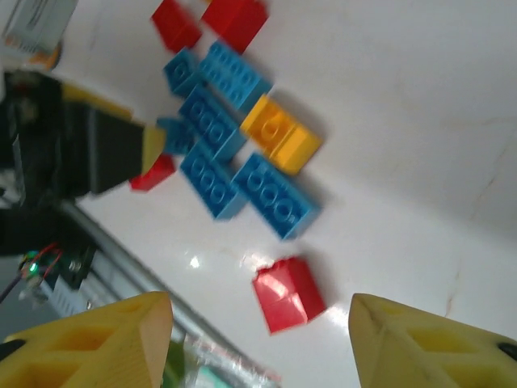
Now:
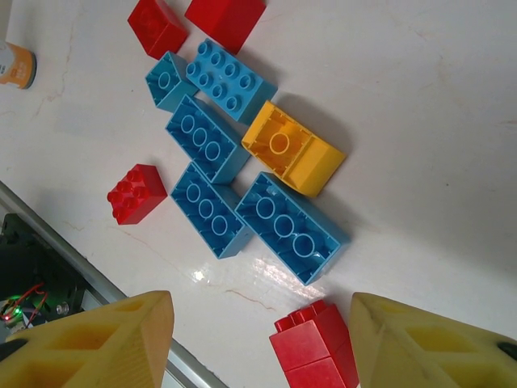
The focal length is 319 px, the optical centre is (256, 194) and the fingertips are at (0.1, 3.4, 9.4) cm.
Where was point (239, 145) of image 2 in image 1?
[237, 130]
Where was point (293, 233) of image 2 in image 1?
[275, 202]
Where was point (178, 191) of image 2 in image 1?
[184, 166]
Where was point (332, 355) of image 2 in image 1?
[299, 294]
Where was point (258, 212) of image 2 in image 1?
[248, 185]
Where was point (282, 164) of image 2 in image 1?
[270, 147]
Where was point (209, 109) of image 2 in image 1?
[215, 99]
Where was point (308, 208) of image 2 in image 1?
[288, 182]
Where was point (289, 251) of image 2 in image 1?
[271, 217]
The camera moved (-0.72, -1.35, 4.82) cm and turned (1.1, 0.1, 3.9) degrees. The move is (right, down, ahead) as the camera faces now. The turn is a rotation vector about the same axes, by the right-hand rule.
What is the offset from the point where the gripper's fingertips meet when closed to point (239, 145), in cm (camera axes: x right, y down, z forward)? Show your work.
In image 1: (237, 130)
Lens distortion: small
Corrected for the turn = (237, 130) rotated by (-1.1, -0.1, -3.9) degrees = (232, 138)
Parallax in x = 232 − 239 = -7 px, too small to triangulate
Depth ≈ 20.3 cm
Right of the camera = (x − centre x) × depth ÷ focal length = (239 − 256) × 20.3 ÷ 319 = -1.1 cm
Down from the camera = (y − centre y) × depth ÷ focal length = (145 − 194) × 20.3 ÷ 319 = -3.1 cm
Offset = (right, down, depth) − fingertips = (-1.1, -3.1, 20.3) − (0.1, 3.4, 9.4) = (-1.2, -6.5, 10.9) cm
Between the fingers? no
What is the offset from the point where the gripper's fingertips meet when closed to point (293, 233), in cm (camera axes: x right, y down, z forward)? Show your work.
In image 1: (275, 202)
Lens distortion: small
Corrected for the turn = (275, 202) rotated by (-1.1, -0.1, -3.9) degrees = (275, 207)
Parallax in y = 207 − 233 = -26 px
Pixels from centre = 207 − 194 = 13 px
Depth = (focal length × move down − pixels from centre × move ahead) ÷ parallax = (319 × (-1.35) − 13 × 4.82) ÷ (-26) = (-430.65 − 62.66) ÷ (-26) = -493.31 ÷ (-26) = 19.0 cm
Right of the camera = (x − centre x) × depth ÷ focal length = (293 − 256) × 19.0 ÷ 319 = 2.2 cm
Down from the camera = (y − centre y) × depth ÷ focal length = (233 − 194) × 19.0 ÷ 319 = 2.3 cm
Offset = (right, down, depth) − fingertips = (2.2, 2.3, 19.0) − (0.1, 3.4, 9.4) = (2.1, -1.1, 9.6) cm
Between the fingers? no
